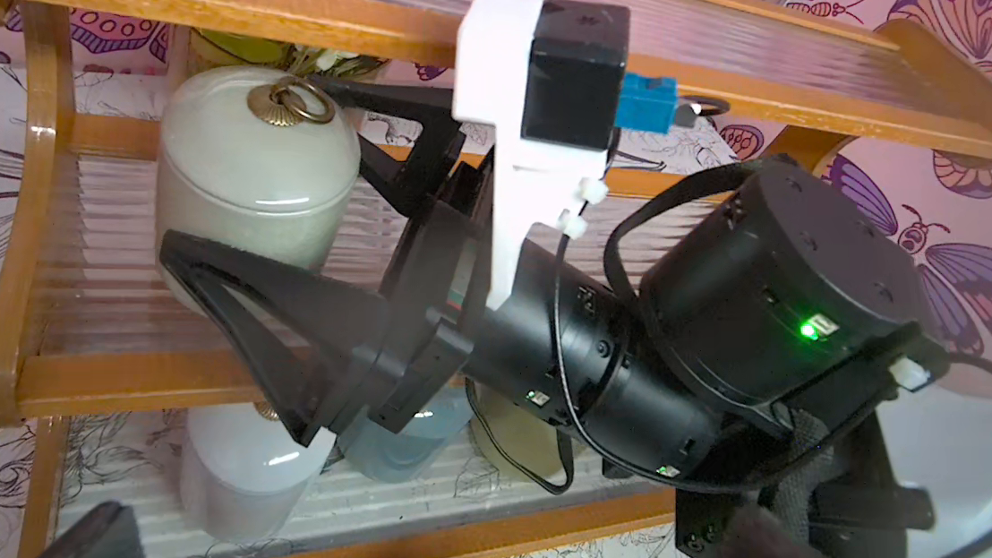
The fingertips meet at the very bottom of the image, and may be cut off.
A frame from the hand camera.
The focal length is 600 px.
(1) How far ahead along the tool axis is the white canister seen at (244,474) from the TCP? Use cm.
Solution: 13.3 centimeters
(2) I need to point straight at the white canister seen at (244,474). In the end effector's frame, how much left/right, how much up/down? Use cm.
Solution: 8.8 centimeters to the left, 14.4 centimeters down
